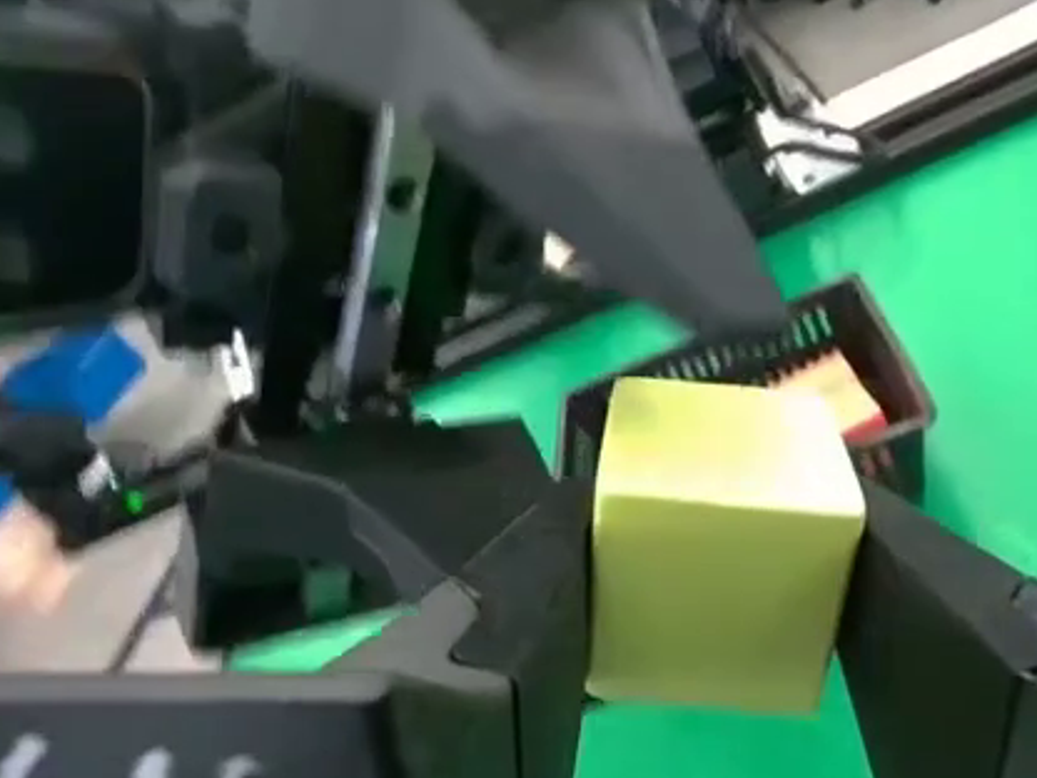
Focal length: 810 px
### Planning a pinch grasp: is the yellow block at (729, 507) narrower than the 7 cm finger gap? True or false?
true

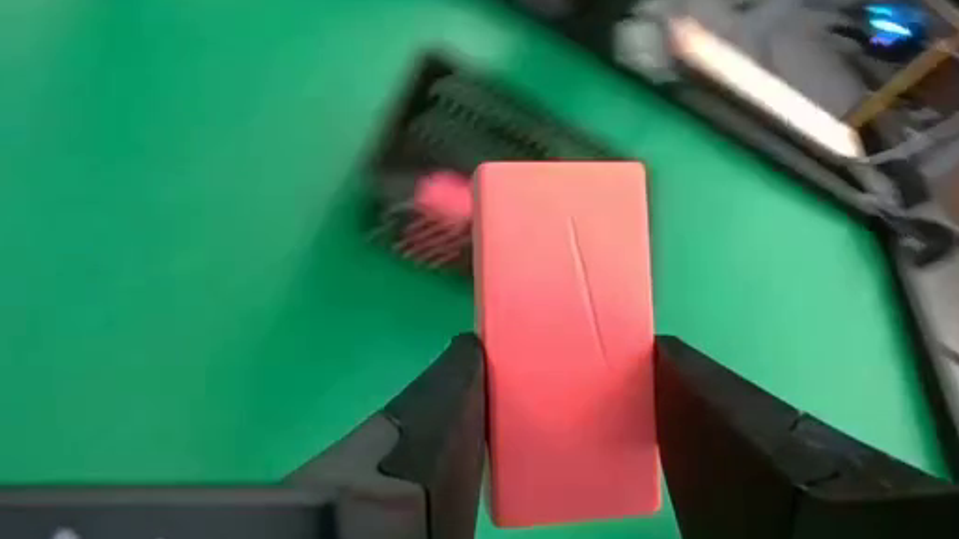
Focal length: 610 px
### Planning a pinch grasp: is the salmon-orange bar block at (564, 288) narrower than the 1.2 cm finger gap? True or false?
false

